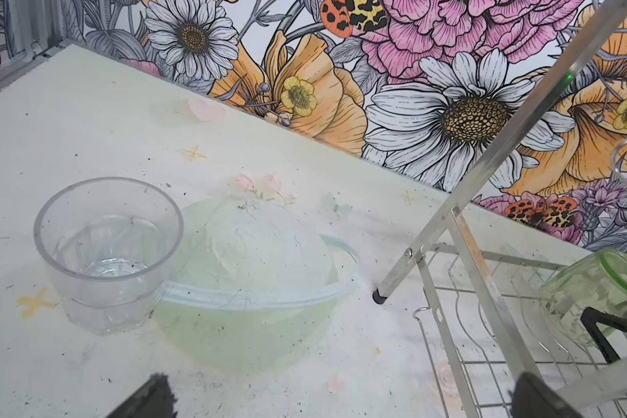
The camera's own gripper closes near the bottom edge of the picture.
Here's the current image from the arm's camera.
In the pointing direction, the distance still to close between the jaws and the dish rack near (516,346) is 0.098 m.
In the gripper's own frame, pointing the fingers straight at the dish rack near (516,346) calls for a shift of 0.114 m to the right and 0.092 m down.
